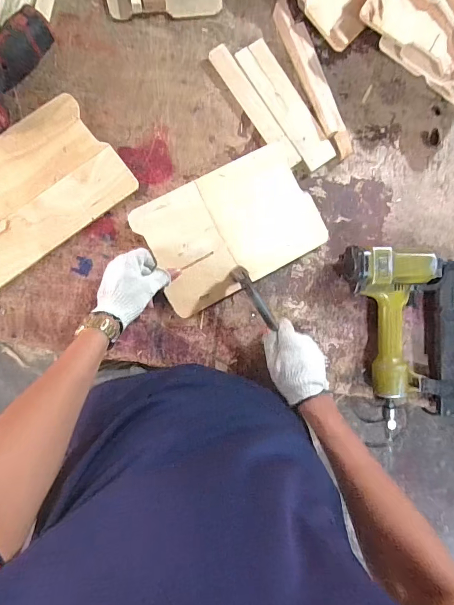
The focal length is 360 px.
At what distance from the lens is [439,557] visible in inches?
14.52

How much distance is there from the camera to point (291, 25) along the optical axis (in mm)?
589

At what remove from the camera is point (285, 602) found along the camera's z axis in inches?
7.58

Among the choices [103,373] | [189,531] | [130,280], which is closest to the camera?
[189,531]

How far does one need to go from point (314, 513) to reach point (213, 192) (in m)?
0.452

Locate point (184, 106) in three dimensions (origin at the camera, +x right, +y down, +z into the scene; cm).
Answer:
(-6.9, -32.1, 59.3)

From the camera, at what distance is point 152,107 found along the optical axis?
0.586m

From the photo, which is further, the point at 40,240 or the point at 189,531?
the point at 40,240

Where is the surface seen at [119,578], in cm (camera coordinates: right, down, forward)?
(-6.4, 16.5, 21.7)

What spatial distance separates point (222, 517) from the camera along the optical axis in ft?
0.830

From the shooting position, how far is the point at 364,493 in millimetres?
430

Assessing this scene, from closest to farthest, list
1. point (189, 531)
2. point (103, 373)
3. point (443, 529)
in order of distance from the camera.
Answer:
point (189, 531)
point (103, 373)
point (443, 529)

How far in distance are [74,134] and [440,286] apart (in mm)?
645

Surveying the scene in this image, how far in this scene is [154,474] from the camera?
30.2cm

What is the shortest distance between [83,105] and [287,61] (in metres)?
0.348

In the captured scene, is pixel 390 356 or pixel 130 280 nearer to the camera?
pixel 130 280

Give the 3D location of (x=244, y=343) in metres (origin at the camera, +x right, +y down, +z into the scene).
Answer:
(0.030, 0.069, 0.611)

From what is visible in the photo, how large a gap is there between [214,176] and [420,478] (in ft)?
4.474

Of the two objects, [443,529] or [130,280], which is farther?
[443,529]

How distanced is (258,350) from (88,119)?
45.7cm

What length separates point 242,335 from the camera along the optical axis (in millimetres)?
610

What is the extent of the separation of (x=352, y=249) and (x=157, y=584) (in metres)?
0.506

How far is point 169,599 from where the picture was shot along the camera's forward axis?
7.79 inches
